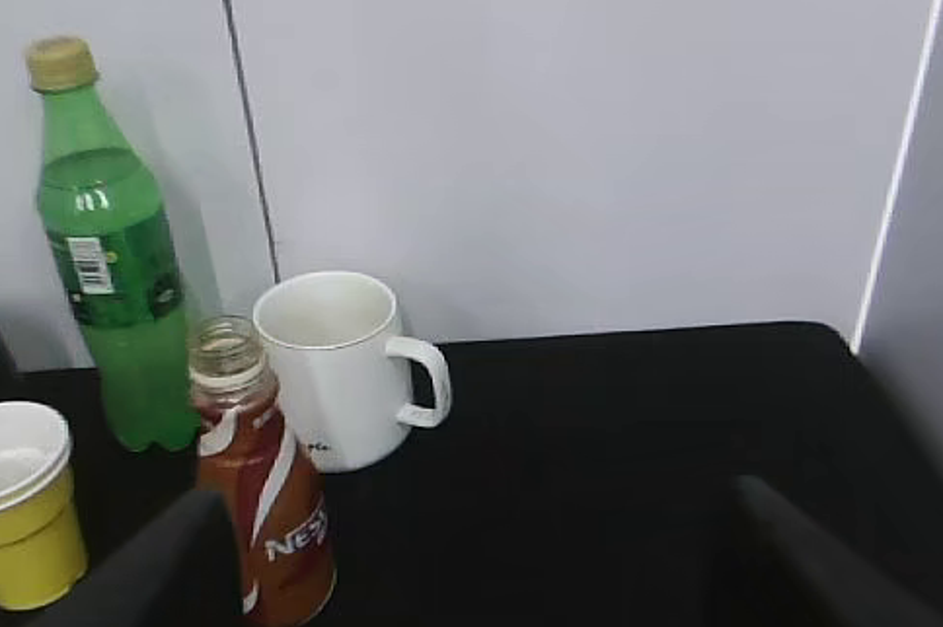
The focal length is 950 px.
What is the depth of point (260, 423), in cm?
38.9
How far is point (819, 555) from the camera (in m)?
0.10
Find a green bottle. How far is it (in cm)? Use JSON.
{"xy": [102, 211], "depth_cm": 48.0}
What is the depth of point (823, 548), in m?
0.10
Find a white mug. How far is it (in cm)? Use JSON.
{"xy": [328, 324], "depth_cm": 57.4}
